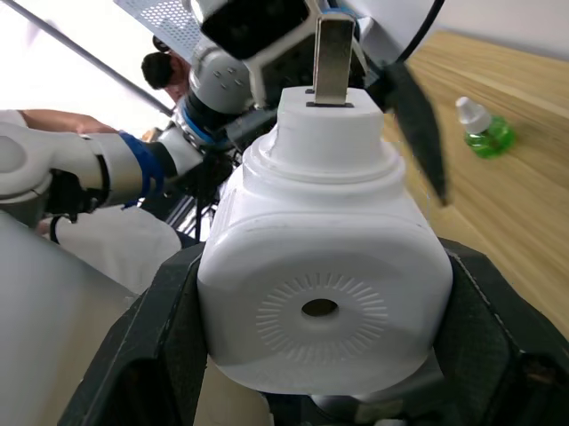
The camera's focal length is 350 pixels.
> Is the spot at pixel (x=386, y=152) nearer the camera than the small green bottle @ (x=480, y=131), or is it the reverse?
spot at pixel (x=386, y=152)
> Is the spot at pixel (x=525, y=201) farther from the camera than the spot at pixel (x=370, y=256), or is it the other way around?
spot at pixel (x=525, y=201)
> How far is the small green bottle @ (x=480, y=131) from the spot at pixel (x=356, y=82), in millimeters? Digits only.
273
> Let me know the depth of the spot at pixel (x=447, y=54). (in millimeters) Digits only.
550
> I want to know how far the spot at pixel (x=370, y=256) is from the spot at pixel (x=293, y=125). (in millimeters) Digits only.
31
